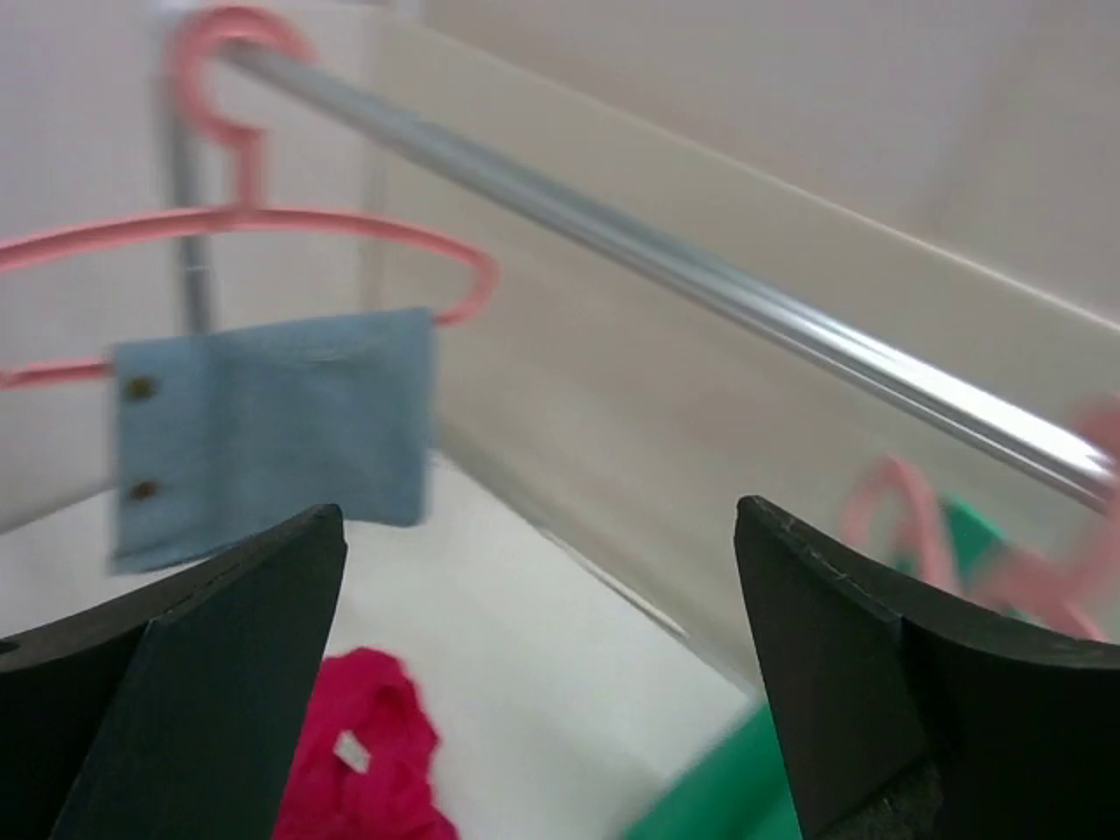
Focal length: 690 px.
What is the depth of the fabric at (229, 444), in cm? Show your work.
Physical size: about 23.5 cm
Edges: (117, 459), (432, 418)
Apparent size = sqrt((432 - 117)^2 + (459 - 418)^2) = 318 px
Depth = focal length * physical size / apparent size = 690 * 23.5 / 318 = 51.0 cm
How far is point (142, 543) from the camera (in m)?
0.506
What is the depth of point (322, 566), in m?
0.134
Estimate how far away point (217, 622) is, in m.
0.095
